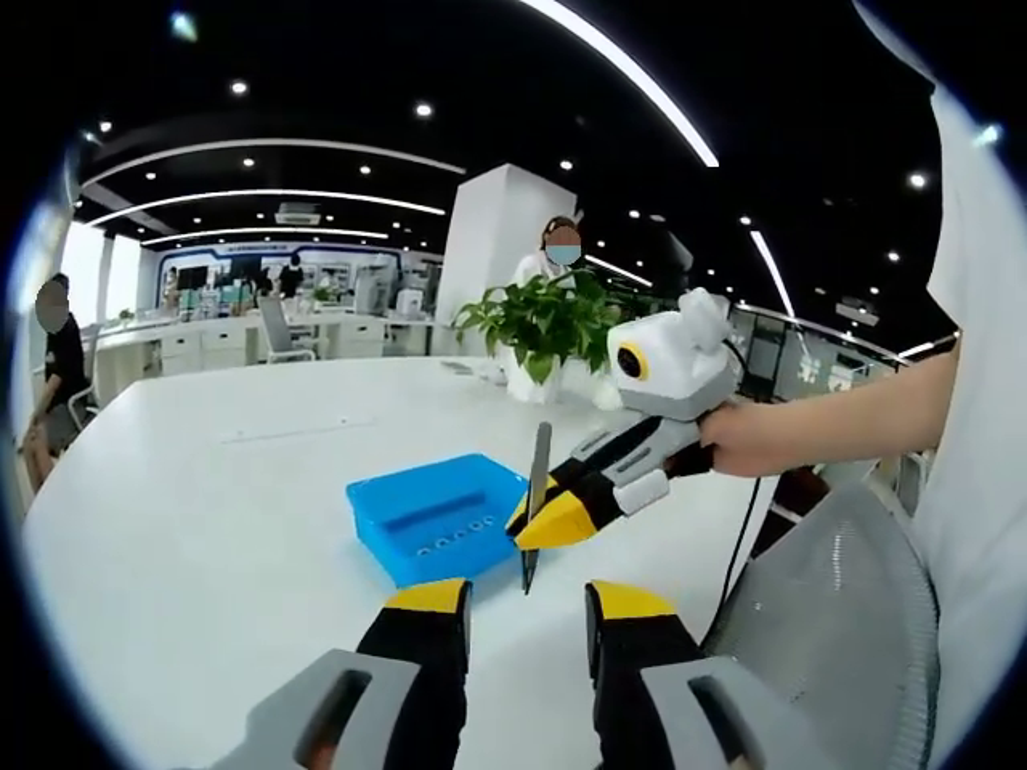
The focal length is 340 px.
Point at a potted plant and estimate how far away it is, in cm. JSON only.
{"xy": [546, 321], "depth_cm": 67.6}
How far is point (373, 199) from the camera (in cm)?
365.0
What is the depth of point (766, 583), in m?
0.251
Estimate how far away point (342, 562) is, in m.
0.250
